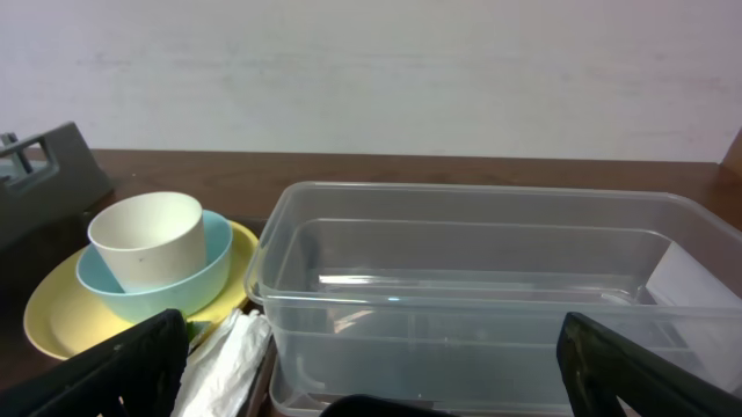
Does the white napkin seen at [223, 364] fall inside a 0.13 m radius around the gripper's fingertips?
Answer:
No.
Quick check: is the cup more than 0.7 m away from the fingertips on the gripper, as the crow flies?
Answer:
No.
